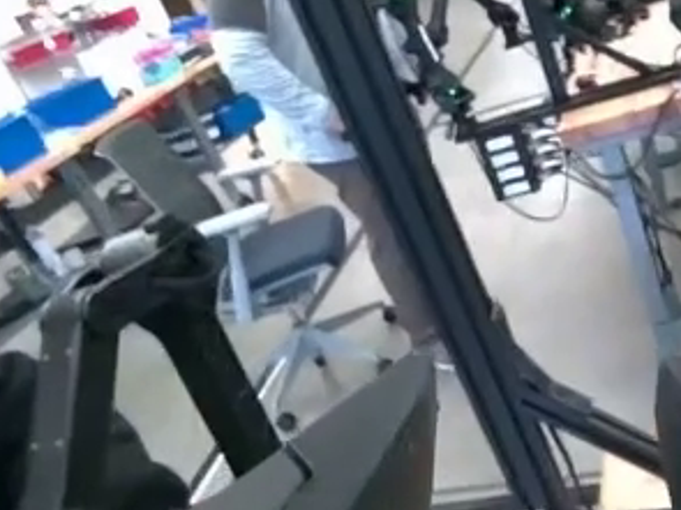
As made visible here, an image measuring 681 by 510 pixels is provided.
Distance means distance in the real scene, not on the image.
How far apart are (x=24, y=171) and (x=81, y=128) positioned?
0.434 metres

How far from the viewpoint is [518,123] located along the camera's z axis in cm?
186.1

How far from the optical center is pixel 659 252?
5.962 ft

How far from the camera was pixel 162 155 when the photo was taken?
292.0 cm

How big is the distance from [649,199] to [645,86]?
0.284 meters

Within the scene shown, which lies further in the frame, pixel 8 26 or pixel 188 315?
pixel 8 26

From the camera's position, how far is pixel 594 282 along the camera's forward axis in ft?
8.567

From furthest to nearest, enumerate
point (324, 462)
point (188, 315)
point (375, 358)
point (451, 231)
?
1. point (375, 358)
2. point (188, 315)
3. point (451, 231)
4. point (324, 462)

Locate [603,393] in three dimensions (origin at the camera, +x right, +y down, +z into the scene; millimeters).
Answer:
(760, 402, 2074)

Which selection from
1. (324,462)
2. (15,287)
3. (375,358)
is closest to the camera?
(324,462)

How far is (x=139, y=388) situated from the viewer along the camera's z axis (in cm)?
364.0

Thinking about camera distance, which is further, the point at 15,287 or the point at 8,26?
the point at 8,26

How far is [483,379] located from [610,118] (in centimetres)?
129.6

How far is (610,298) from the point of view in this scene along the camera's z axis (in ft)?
8.122

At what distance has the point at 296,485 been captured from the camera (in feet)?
0.227

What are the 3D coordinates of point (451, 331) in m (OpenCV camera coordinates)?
(0.080, 0.054, 0.529)

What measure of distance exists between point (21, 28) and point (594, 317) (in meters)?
4.238

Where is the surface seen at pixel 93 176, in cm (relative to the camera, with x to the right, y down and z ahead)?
(-117.8, -38.5, 396.4)

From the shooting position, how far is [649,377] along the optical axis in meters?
2.026

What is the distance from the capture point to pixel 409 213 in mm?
497

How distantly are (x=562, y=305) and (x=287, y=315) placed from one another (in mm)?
1271

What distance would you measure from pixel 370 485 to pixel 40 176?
12.836 ft

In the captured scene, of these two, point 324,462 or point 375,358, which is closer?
point 324,462
